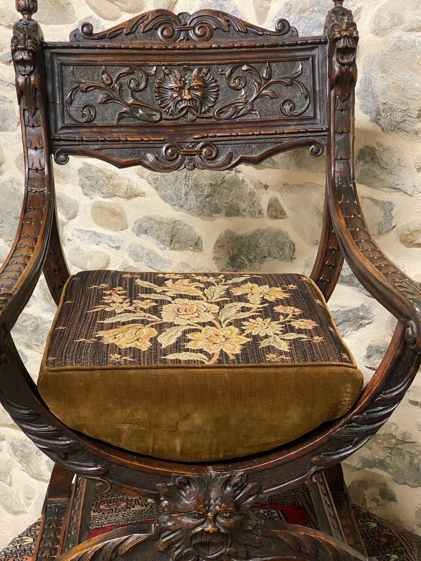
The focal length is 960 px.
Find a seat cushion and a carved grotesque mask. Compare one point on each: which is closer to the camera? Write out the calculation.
Seat cushion: at (195, 363), depth ≈ 146.3 cm
Carved grotesque mask: at (186, 92), depth ≈ 177.6 cm
Comparison: 146.3 < 177.6
Closer: seat cushion
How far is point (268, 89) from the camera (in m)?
1.783
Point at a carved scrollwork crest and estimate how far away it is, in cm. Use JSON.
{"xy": [181, 28], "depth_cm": 176.4}
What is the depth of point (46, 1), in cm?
205.6
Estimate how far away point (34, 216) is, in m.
1.686
